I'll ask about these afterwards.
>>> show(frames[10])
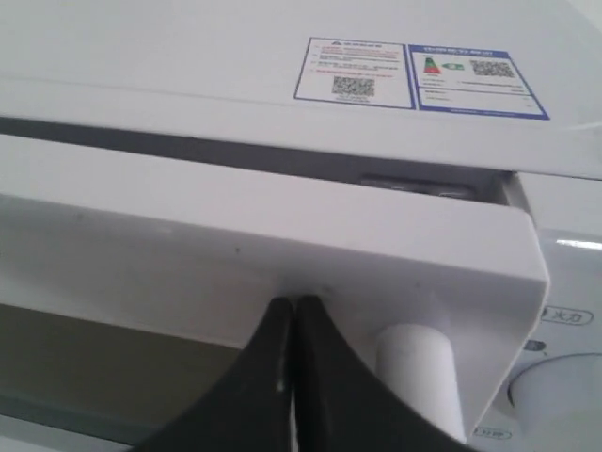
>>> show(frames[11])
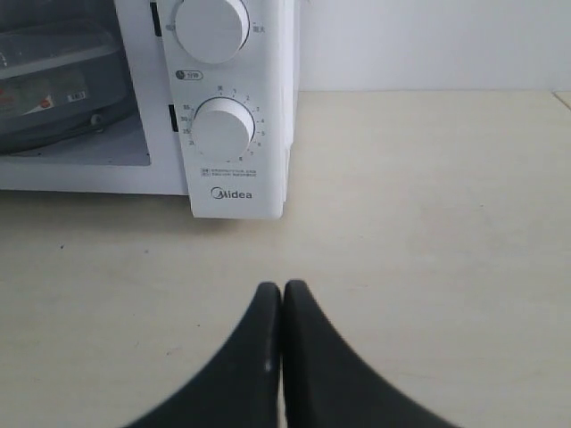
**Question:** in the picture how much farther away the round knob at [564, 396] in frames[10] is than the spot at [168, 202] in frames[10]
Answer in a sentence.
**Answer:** The round knob at [564, 396] in frames[10] is farther by 28 millimetres.

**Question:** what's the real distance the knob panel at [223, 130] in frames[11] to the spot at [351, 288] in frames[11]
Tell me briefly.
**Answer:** Straight line: 156 millimetres.

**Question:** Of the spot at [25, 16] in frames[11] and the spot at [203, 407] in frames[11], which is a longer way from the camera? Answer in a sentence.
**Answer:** That's the spot at [25, 16] in frames[11].

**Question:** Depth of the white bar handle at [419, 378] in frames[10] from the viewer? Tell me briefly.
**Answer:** Depth: 105 millimetres.

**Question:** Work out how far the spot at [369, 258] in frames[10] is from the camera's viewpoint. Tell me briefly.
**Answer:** Around 109 millimetres.

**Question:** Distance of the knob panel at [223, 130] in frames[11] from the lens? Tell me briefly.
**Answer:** Somewhere near 319 millimetres.

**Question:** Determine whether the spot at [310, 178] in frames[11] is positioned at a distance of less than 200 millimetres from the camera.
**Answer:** no

